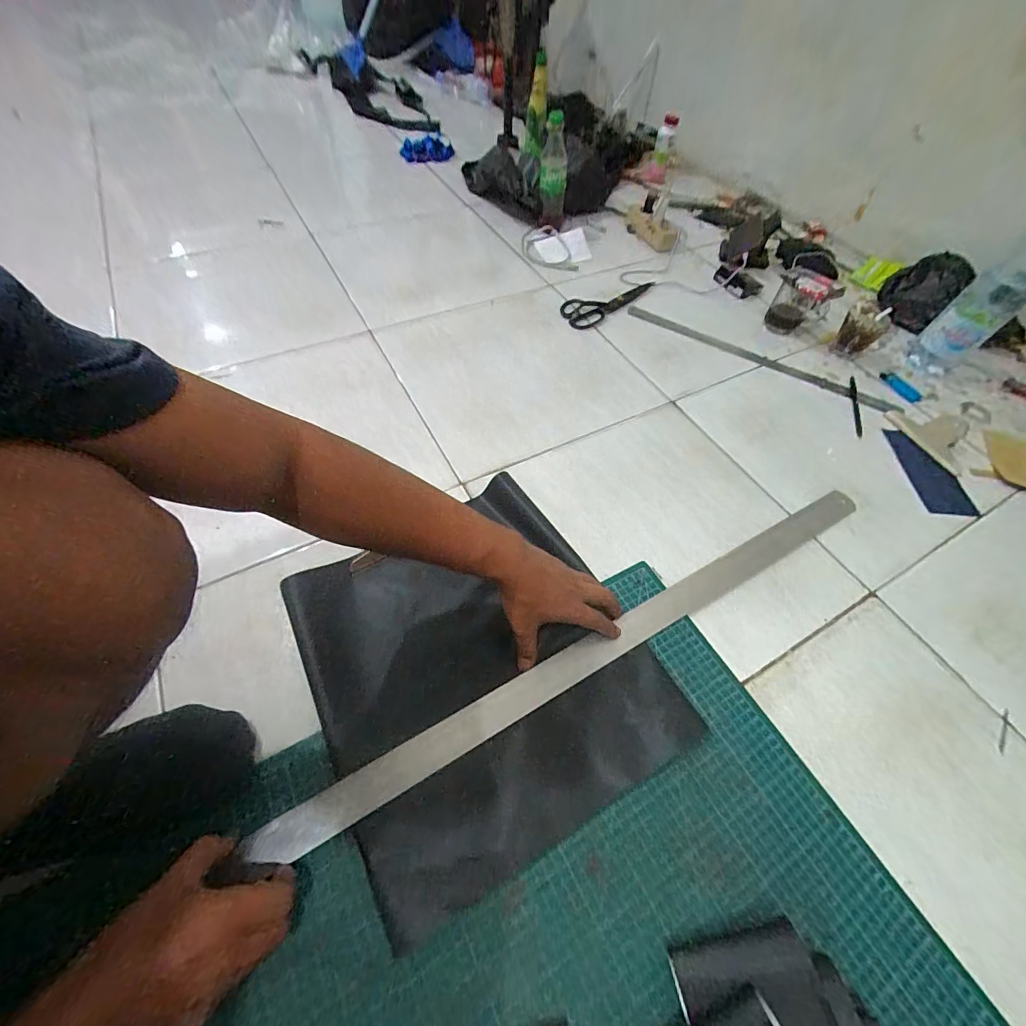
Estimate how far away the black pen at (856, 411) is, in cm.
74.8
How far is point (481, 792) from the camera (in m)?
0.46
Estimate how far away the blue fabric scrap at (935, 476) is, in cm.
66.6
